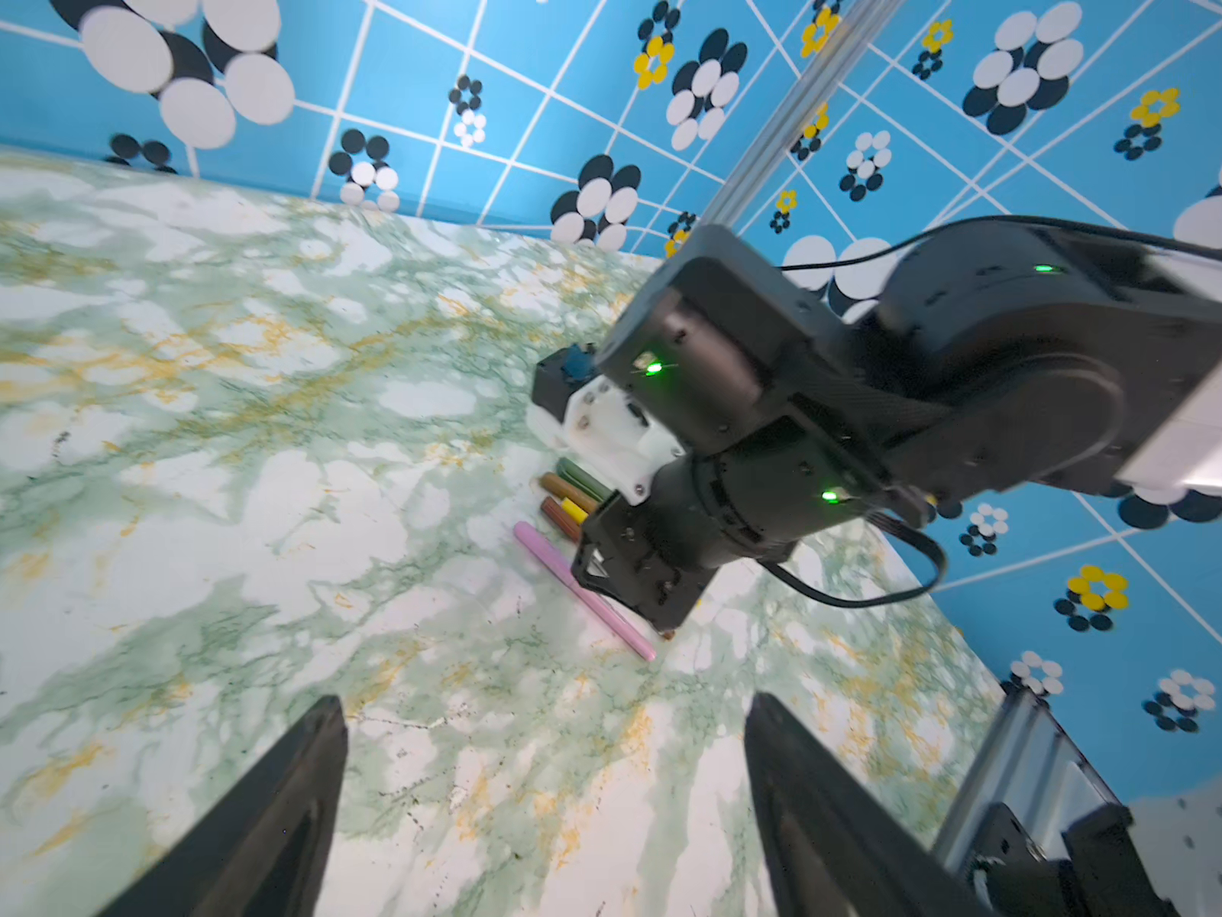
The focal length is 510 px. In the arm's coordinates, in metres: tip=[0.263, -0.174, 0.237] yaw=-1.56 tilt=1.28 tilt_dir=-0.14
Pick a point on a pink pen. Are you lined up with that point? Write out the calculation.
Pink pen: at (535, 542)
Where the gripper would land if lowered straight down: (317, 874)
Error right in the image: about 0.107 m
Error up in the image: about 0.190 m
Image right, in the arm's axes = (cos(yaw), sin(yaw)) = (cos(-1.56), sin(-1.56)) = (0.011, -1.000)
Image up, in the arm's axes = (-sin(yaw), cos(yaw)) = (1.000, 0.011)
Move = error right * image right + error up * image up = 0.107 * (0.011, -1.000) + 0.190 * (1.000, 0.011) = (0.191, -0.105) m
New position = tip + move = (0.263, -0.174) + (0.191, -0.105) = (0.454, -0.279) m
Length of the move = sqrt(0.191^2 + (-0.105)^2) = 0.218 m
Lined up (within 0.02 m)? 0.218 >= 0.02, so no
